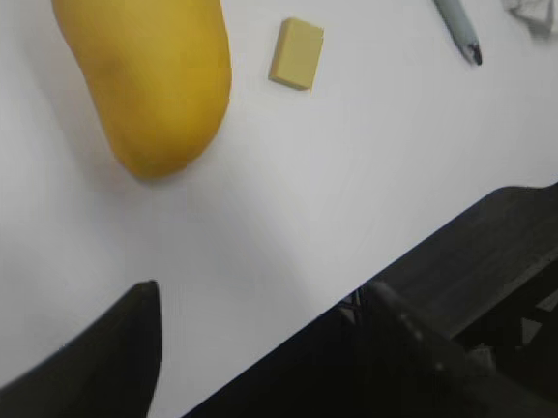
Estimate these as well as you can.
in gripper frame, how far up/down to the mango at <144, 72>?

It's 0.051 metres up.

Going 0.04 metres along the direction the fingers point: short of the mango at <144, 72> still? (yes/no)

yes

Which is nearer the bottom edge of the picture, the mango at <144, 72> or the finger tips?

The finger tips are nearer the bottom of the picture than the mango at <144, 72>.

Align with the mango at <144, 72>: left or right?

Left, that's it.

